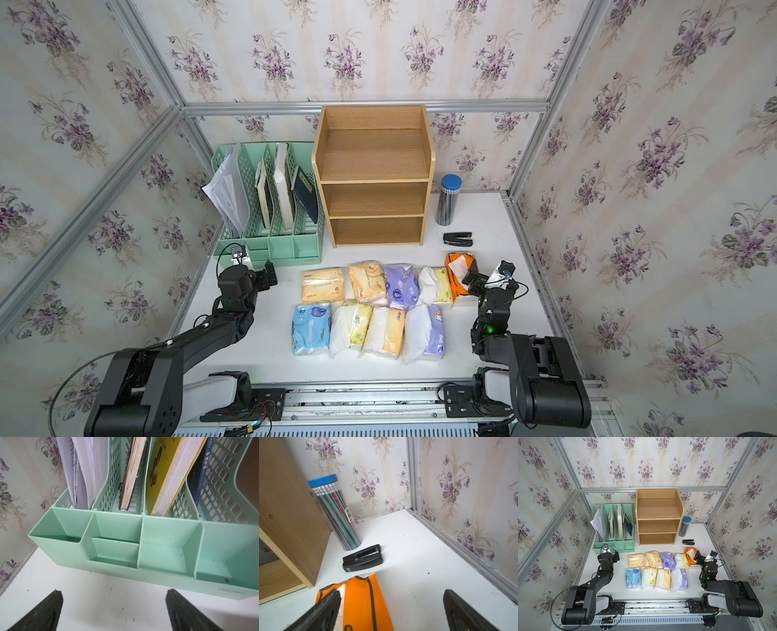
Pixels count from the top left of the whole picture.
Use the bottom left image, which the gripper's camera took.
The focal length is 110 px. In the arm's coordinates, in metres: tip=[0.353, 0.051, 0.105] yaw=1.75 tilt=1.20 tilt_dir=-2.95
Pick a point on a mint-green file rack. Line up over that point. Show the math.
Mint-green file rack: at (129, 571)
Where the gripper would land: (118, 613)
Error right in the image ≈ 0.020 m
Error up in the image ≈ 0.047 m
Image right, in the arm's axes = (cos(yaw), sin(yaw)) = (cos(1.75), sin(1.75)) = (-0.178, 0.984)
Image up, in the arm's axes = (-sin(yaw), cos(yaw)) = (-0.984, -0.178)
Move = error right × image right + error up × image up = 0.020 × (-0.178, 0.984) + 0.047 × (-0.984, -0.178) = (-0.050, 0.011) m
Target = tip + move = (0.353, 0.051) + (-0.050, 0.011) = (0.303, 0.062) m
Length of the move = √((-0.050)² + 0.011²) = 0.051 m
Already lined up (within 0.02 m)? 0.051 ≥ 0.02, so no
